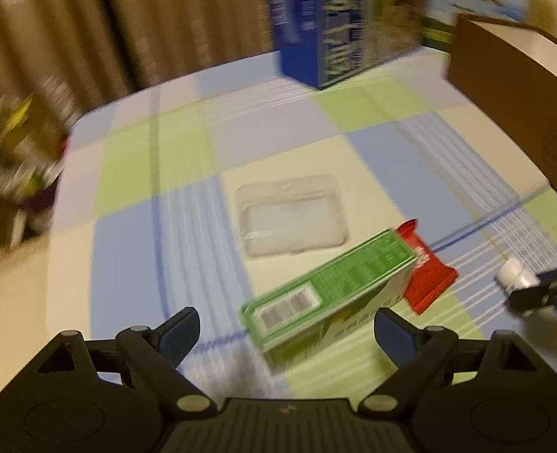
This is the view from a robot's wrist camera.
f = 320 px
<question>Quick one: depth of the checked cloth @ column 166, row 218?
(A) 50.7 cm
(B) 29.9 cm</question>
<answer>B</answer>
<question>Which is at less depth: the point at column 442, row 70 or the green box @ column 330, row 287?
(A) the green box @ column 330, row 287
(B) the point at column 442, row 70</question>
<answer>A</answer>
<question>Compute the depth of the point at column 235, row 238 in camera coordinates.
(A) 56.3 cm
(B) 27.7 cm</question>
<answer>B</answer>
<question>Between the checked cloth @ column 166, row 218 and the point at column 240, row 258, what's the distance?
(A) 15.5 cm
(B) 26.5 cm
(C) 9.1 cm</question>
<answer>C</answer>
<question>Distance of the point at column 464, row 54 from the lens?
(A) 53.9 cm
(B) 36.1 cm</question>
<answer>B</answer>
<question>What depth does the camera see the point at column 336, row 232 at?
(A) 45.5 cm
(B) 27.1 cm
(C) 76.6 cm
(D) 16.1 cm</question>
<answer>B</answer>
